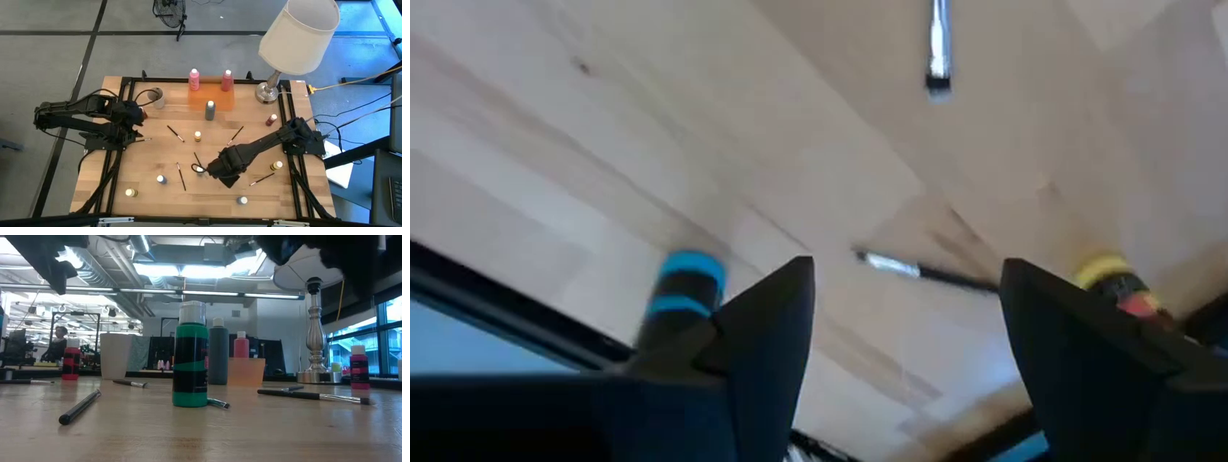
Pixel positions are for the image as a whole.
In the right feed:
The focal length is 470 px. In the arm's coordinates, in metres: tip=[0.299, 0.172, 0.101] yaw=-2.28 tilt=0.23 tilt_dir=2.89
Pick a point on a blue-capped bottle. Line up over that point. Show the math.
Blue-capped bottle: pixel (683, 289)
Spot straight below the gripper: (866, 101)
Offset right in the image ≈ -0.086 m
Offset up in the image ≈ -0.074 m
Image right, in the arm's axes = (cos(yaw), sin(yaw)) = (cos(-2.28), sin(-2.28)) = (-0.651, -0.759)
Image up, in the arm's axes = (-sin(yaw), cos(yaw)) = (0.759, -0.651)
Move = offset right × image right + offset up × image up = -0.086 × (-0.651, -0.759) + (-0.074) × (0.759, -0.651) = (0.000, 0.113) m
Target = tip + move = (0.299, 0.172) + (0.000, 0.113) = (0.299, 0.285) m
Length of the move = √(0.000² + 0.113²) = 0.113 m
Lined up before moving (within 0.02 m)? 0.113 ≥ 0.02, so no
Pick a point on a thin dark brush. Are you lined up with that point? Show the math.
Thin dark brush: pixel (921, 273)
Spot straight below the gripper: (866, 101)
Offset right in the image ≈ 0.030 m
Offset up in the image ≈ -0.098 m
Image right, in the arm's axes = (cos(yaw), sin(yaw)) = (cos(-2.28), sin(-2.28)) = (-0.651, -0.759)
Image up, in the arm's axes = (-sin(yaw), cos(yaw)) = (0.759, -0.651)
Move = offset right × image right + offset up × image up = 0.030 × (-0.651, -0.759) + (-0.098) × (0.759, -0.651) = (-0.094, 0.041) m
Target = tip + move = (0.299, 0.172) + (-0.094, 0.041) = (0.205, 0.213) m
Length of the move = √((-0.094)² + 0.041²) = 0.103 m
Lined up (within 0.02 m)? 0.103 ≥ 0.02, so no
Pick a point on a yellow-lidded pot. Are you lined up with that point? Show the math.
Yellow-lidded pot: pixel (1111, 286)
Spot straight below the gripper: (866, 101)
Offset right in the image ≈ 0.132 m
Offset up in the image ≈ -0.102 m
Image right, in the arm's axes = (cos(yaw), sin(yaw)) = (cos(-2.28), sin(-2.28)) = (-0.651, -0.759)
Image up, in the arm's axes = (-sin(yaw), cos(yaw)) = (0.759, -0.651)
Move = offset right × image right + offset up × image up = 0.132 × (-0.651, -0.759) + (-0.102) × (0.759, -0.651) = (-0.163, -0.034) m
Target = tip + move = (0.299, 0.172) + (-0.163, -0.034) = (0.136, 0.138) m
Length of the move = √((-0.163)² + (-0.034)²) = 0.167 m
Lined up (within 0.02 m)? 0.167 ≥ 0.02, so no
